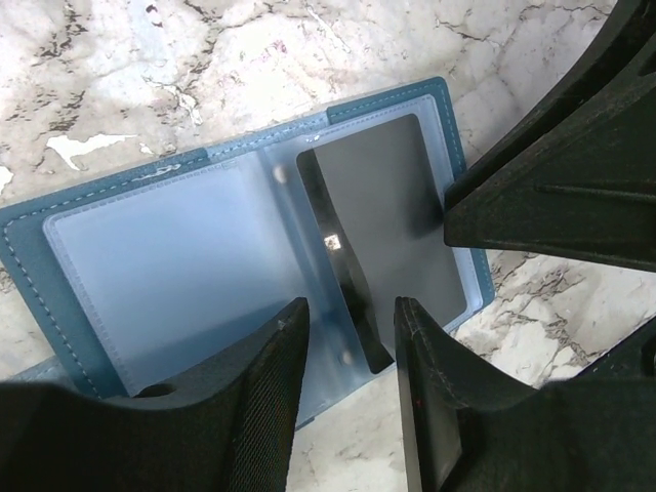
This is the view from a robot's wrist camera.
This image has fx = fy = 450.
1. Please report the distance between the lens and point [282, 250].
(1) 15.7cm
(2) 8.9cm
1
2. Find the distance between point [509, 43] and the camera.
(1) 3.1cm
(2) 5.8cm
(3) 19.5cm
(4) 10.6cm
3
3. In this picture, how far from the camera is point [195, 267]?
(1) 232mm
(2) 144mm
2
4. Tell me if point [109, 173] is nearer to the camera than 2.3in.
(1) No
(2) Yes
1
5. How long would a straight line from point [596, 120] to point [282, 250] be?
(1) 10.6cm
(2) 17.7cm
1
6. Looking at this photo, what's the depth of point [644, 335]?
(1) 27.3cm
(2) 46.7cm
1
